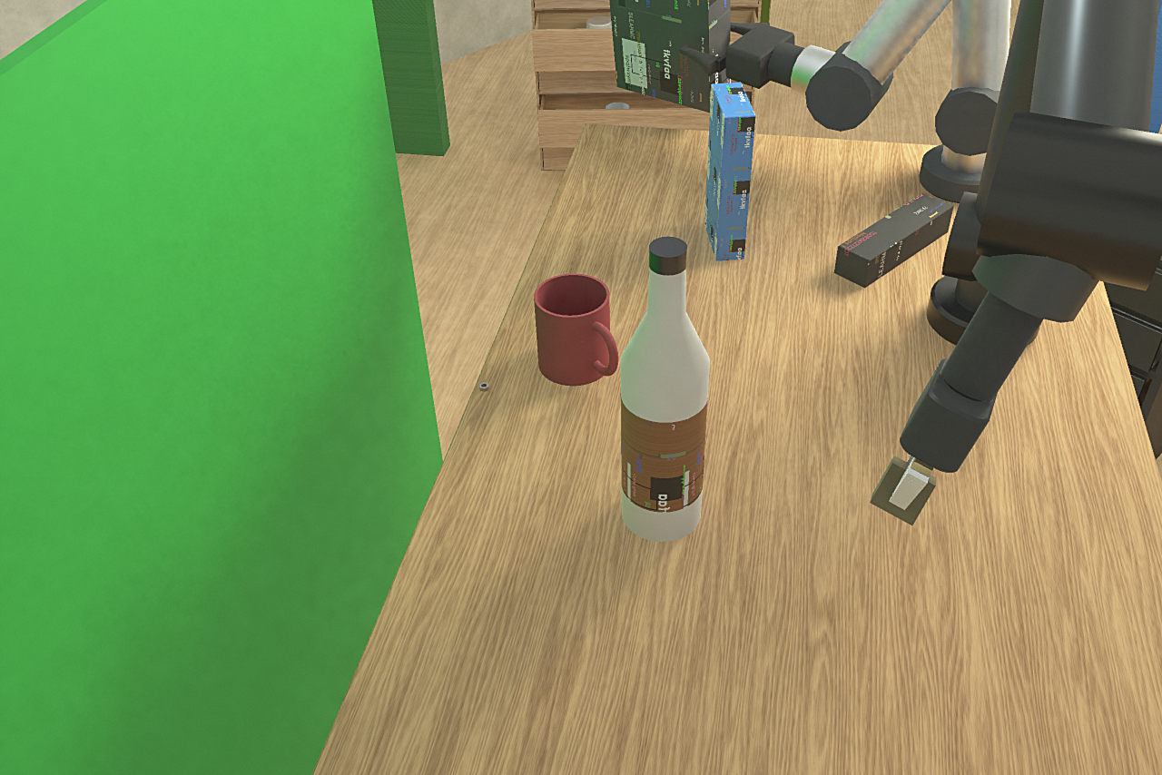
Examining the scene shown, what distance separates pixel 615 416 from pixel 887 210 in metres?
0.551

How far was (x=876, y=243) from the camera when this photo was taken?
4.331ft

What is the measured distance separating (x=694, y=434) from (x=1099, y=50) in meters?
0.425

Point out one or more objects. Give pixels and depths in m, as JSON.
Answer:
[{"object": "mug", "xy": [574, 337], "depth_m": 1.150}]

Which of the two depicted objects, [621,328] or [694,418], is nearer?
[694,418]

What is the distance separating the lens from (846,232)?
4.643ft

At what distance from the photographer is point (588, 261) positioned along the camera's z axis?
1381 mm

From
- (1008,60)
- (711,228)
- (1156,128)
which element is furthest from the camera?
(1156,128)

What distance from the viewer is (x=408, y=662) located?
92.1cm

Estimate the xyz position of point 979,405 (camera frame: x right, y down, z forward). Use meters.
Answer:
(0.274, 0.012, 0.749)

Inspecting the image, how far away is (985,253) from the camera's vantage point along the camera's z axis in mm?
705

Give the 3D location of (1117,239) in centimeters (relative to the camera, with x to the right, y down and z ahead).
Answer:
(31.9, -8.8, 64.6)

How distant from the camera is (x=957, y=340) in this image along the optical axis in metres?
1.219

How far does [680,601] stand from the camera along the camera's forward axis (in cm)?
96.2

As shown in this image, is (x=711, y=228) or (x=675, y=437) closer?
(x=675, y=437)

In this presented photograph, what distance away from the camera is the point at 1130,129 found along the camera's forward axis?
661 mm

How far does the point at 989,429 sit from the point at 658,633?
43.4 centimetres

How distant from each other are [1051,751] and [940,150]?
0.913 meters
